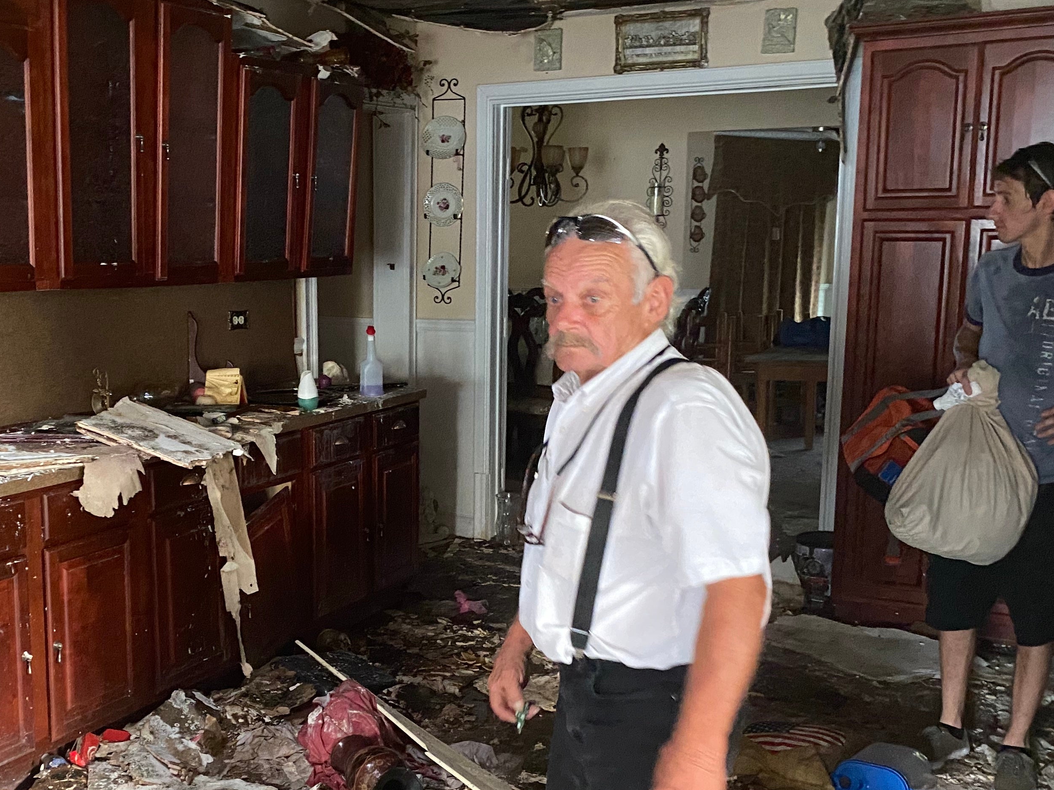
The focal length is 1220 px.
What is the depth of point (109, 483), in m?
3.418
